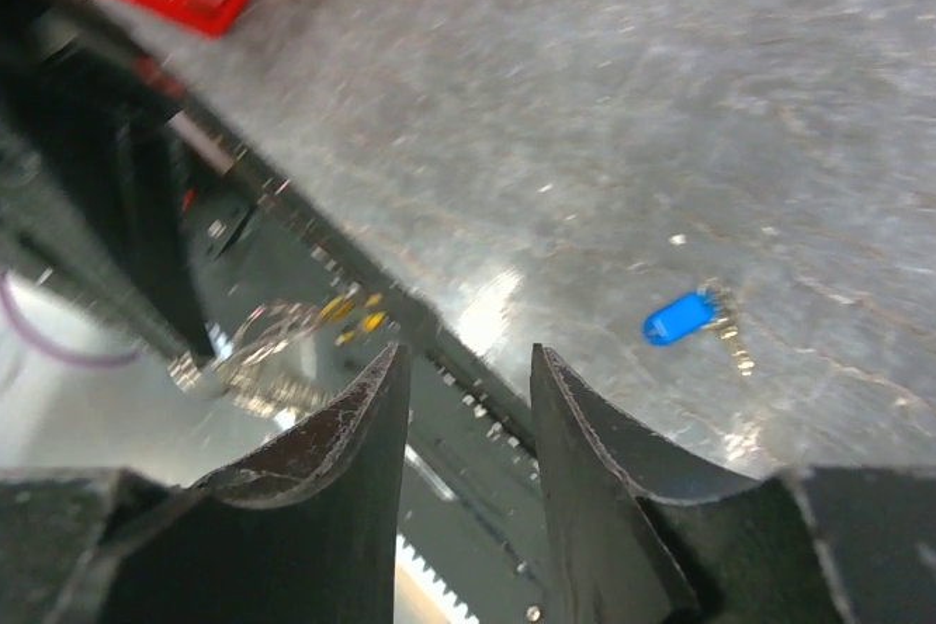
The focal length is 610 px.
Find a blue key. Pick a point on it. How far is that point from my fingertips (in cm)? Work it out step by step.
Where the fingertips would meet: pixel (468, 360), depth ≈ 14.9 cm
Blue key: pixel (687, 314), depth ≈ 38.8 cm
Ahead = object depth - fingertip depth = 38.8 - 14.9 = 23.9 cm
Right of the fingertips ≈ 13.7 cm
Down from the fingertips ≈ -0.1 cm
Total distance = √(ahead² + right² + down²) = √(23.9² + 13.7² + (-0.1)²) = 27.5 cm
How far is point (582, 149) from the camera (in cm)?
42.7
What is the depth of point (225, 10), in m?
0.539
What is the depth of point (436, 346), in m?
0.456
